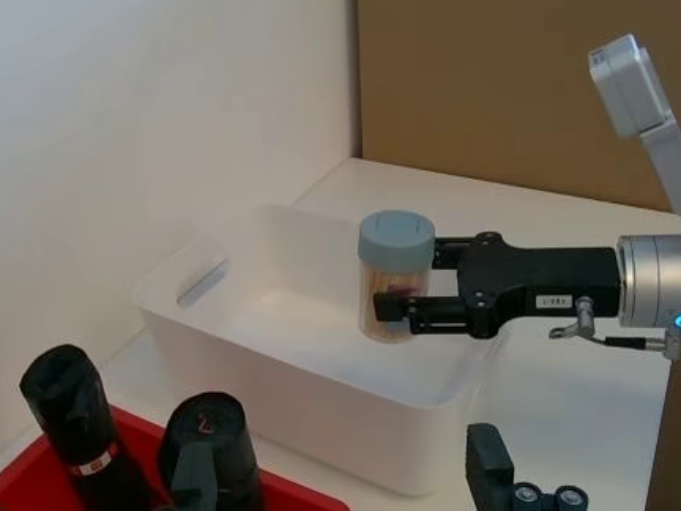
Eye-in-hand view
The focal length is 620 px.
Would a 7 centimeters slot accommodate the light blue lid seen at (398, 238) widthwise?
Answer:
Yep.
